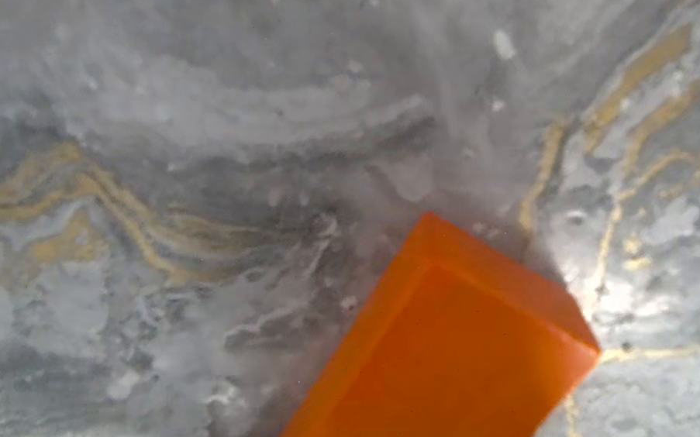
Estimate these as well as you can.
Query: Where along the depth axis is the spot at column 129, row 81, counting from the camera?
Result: Judging by eye, the spot at column 129, row 81 is 7.4 centimetres from the camera.
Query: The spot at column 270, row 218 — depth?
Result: The spot at column 270, row 218 has a depth from the camera of 8.1 centimetres.
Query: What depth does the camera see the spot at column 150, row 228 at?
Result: The spot at column 150, row 228 lies at roughly 8.4 centimetres from the camera.
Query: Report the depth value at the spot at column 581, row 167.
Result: The camera is separated from the spot at column 581, row 167 by 7.4 centimetres.
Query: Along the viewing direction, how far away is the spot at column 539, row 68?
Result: Judging by eye, the spot at column 539, row 68 is 6.9 centimetres from the camera.
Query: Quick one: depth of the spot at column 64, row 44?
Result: Judging by eye, the spot at column 64, row 44 is 7.3 centimetres from the camera.
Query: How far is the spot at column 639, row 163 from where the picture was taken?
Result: The z-distance from the camera to the spot at column 639, row 163 is 7.3 centimetres.
